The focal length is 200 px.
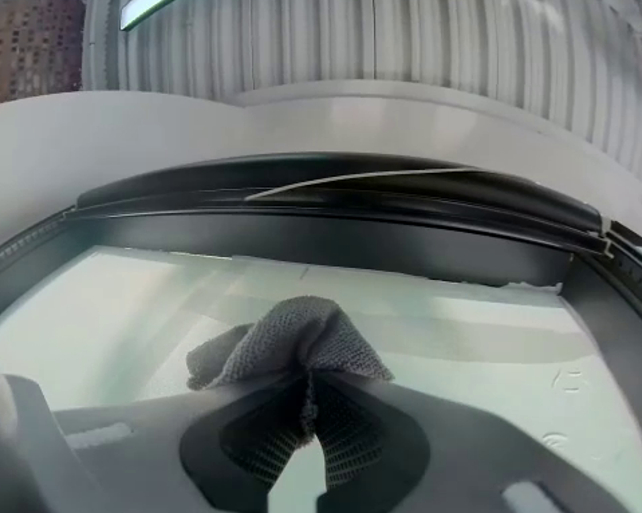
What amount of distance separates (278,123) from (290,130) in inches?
3.08

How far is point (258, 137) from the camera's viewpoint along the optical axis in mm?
978

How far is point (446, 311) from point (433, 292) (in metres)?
0.03

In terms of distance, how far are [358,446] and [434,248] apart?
0.564ft

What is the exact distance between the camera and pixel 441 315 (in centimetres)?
15.5

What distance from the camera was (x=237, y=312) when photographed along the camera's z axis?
0.16 metres

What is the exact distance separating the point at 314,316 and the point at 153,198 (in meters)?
0.25

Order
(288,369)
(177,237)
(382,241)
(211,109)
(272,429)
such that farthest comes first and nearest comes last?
1. (211,109)
2. (177,237)
3. (382,241)
4. (288,369)
5. (272,429)

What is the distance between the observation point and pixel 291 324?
107 mm

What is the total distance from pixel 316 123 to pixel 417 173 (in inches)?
37.62

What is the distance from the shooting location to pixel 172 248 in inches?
9.65

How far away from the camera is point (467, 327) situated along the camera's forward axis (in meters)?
0.14

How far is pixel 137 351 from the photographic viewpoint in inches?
4.50

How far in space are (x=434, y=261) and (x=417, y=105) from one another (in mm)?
988

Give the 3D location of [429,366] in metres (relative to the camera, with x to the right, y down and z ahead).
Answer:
(0.073, 0.072, 0.115)

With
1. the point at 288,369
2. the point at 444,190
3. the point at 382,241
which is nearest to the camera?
the point at 288,369

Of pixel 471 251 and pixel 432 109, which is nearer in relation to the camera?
pixel 471 251

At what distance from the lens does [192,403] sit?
5.4cm

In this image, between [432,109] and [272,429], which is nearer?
[272,429]

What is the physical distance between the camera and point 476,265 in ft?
0.58

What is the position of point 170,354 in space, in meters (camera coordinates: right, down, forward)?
(-0.111, 0.071, 0.118)

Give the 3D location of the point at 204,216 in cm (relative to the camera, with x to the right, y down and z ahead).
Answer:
(-12.9, -4.7, 20.6)

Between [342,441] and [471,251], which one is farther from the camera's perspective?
[471,251]
